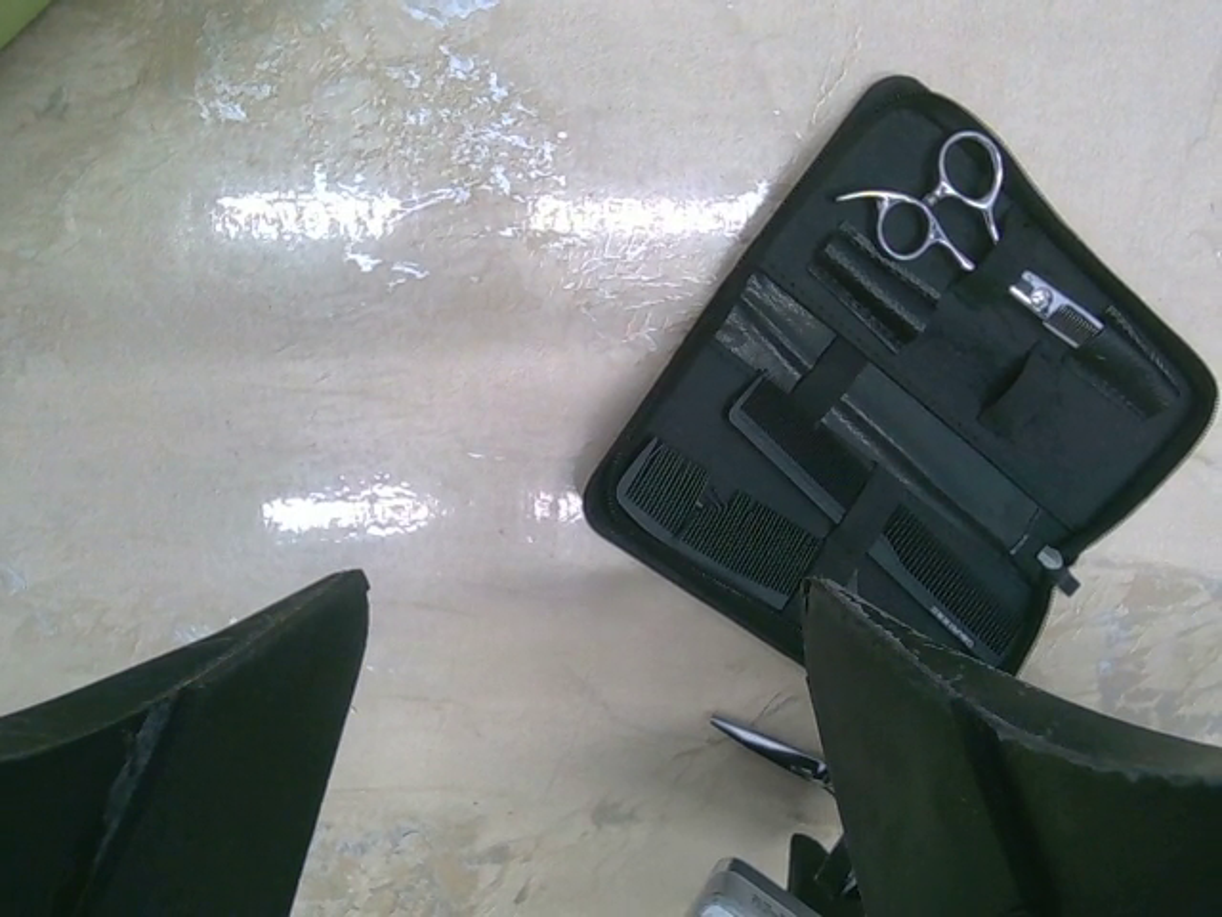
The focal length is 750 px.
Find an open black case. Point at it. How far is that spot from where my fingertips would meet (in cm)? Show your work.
Where the fingertips would meet: at (582, 587), depth ≈ 14.8 cm
Open black case: at (1098, 449), depth ≈ 33.4 cm
Ahead = object depth - fingertip depth = 33.4 - 14.8 = 18.6 cm
Right of the fingertips ≈ 22.3 cm
Down from the fingertips ≈ -3.1 cm
Total distance = √(ahead² + right² + down²) = √(18.6² + 22.3² + (-3.1)²) = 29.2 cm
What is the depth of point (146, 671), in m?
0.093
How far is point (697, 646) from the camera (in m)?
0.339
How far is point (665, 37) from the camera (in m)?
0.272
